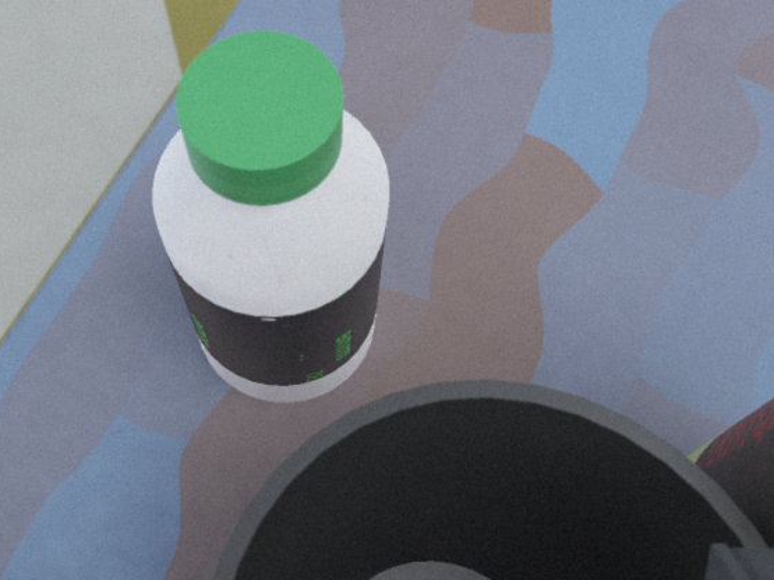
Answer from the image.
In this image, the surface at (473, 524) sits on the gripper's right.
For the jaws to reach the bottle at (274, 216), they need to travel 0.4 cm left, 2.3 cm up and 7.2 cm forward.
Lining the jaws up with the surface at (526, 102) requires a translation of 7.1 cm right and 2.5 cm up.
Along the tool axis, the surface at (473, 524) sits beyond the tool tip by 7.9 cm.
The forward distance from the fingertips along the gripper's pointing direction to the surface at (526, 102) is 19.5 cm.
